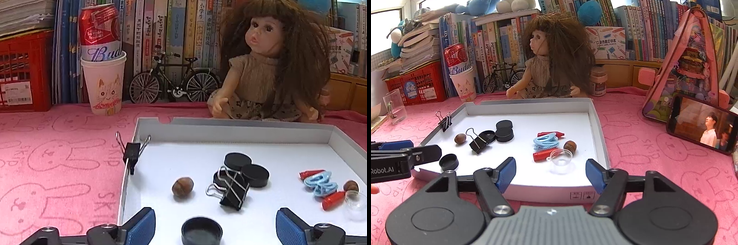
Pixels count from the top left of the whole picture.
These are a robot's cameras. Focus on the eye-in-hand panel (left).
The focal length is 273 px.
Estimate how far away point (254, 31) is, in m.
0.401
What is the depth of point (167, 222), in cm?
23.4
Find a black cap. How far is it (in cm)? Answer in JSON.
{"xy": [202, 234], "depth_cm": 21.9}
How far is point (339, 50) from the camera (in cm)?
51.7
